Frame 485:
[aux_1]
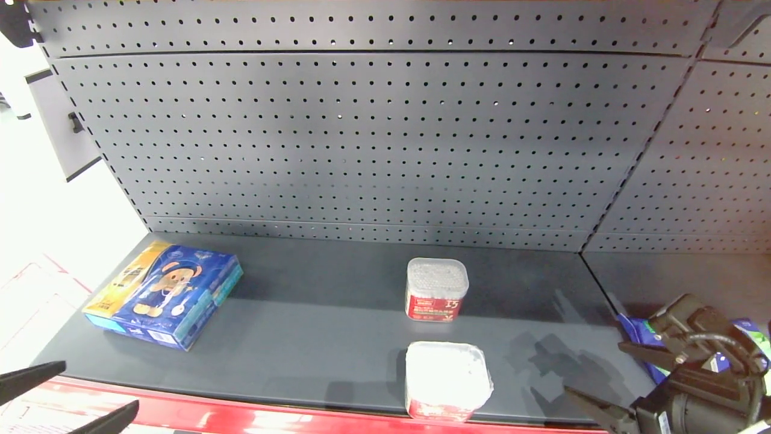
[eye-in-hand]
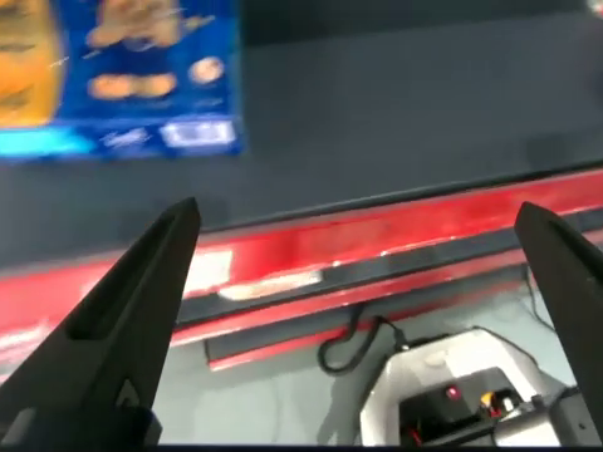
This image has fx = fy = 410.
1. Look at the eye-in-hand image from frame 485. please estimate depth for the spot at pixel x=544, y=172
roughly 0.305 m
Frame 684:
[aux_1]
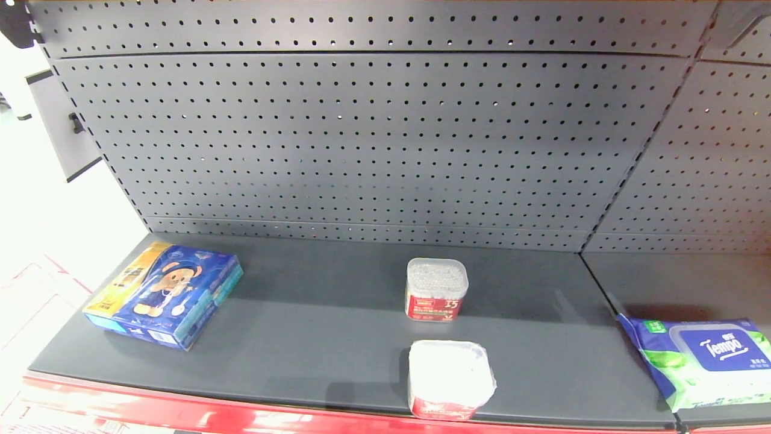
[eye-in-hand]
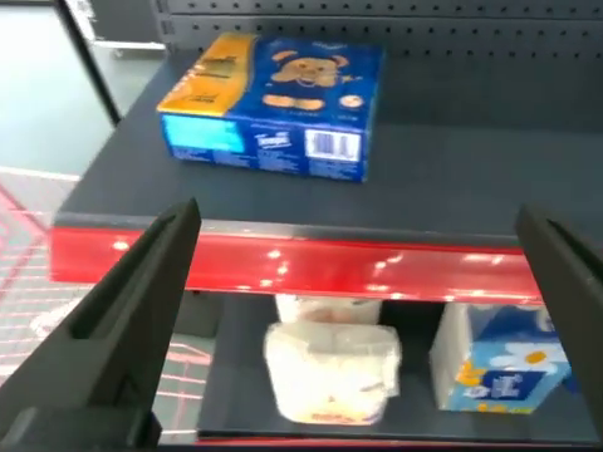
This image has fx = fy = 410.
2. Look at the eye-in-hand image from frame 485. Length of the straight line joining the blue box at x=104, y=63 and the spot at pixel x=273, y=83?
roughly 0.115 m
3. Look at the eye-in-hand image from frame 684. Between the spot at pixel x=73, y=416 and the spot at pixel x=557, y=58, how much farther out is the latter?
roughly 0.406 m
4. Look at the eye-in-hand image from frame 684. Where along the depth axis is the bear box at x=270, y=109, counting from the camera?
roughly 0.310 m
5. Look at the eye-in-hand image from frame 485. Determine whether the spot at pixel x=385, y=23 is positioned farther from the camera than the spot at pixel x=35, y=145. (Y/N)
Y
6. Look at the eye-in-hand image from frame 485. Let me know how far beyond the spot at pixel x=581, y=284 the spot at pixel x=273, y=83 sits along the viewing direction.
roughly 0.225 m
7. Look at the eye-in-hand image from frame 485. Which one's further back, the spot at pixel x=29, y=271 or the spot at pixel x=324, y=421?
the spot at pixel x=324, y=421
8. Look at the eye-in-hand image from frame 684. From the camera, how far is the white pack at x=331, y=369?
roughly 0.504 m
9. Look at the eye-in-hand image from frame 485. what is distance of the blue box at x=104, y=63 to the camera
roughly 0.257 m
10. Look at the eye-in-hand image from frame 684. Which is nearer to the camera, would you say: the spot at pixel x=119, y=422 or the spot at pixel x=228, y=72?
the spot at pixel x=119, y=422
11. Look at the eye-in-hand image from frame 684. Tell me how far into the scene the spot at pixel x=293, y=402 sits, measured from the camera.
roughly 0.564 m
